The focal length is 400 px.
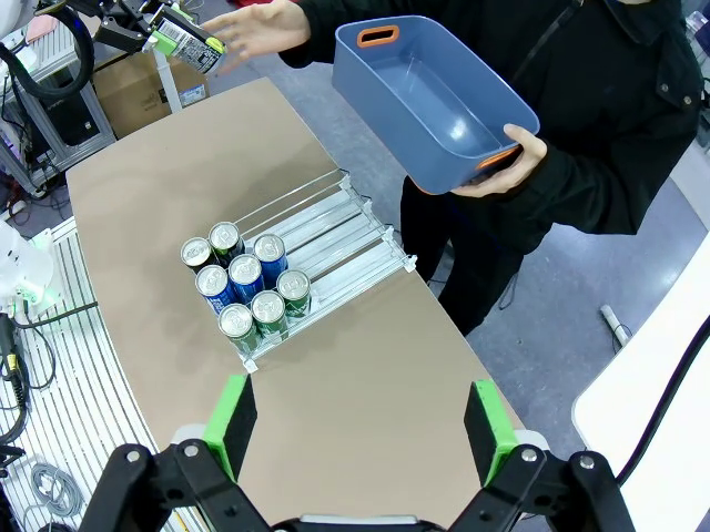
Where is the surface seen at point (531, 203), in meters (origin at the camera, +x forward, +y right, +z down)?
(0.542, 0.263, -0.110)

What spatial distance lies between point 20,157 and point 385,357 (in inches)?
85.87

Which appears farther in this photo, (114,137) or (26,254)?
(114,137)

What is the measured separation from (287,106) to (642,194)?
2.661 ft

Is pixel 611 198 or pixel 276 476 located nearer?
pixel 611 198

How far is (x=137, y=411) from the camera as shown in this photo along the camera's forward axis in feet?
2.450

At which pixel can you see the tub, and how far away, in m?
(427, 93), 0.617 m

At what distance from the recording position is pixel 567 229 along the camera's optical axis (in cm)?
199.2

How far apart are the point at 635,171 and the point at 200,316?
2.655 feet

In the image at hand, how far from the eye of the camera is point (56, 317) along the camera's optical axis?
766 millimetres

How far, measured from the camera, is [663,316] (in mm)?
826

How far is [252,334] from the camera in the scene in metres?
0.598

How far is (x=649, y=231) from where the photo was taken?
209.1 cm

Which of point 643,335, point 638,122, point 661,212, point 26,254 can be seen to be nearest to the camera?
point 638,122

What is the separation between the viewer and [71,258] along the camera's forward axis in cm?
85.7

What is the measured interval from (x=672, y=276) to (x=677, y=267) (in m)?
0.108

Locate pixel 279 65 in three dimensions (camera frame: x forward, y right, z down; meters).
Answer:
(2.190, -0.459, -1.306)

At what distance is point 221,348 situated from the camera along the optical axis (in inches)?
27.28
